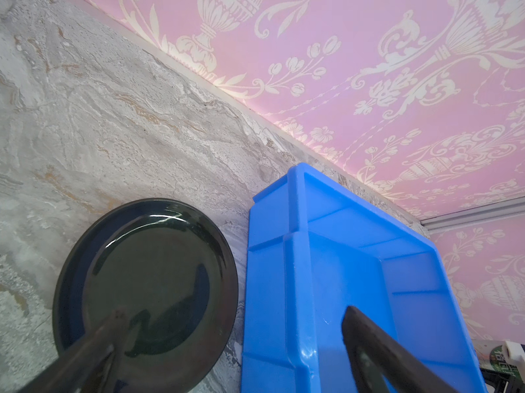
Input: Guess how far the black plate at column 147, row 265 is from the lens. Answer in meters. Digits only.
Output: 0.199
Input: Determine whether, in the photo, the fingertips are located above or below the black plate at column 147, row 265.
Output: below
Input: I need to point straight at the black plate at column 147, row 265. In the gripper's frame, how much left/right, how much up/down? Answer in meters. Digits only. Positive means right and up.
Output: [-0.077, -0.056]
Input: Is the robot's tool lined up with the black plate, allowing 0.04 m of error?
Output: no
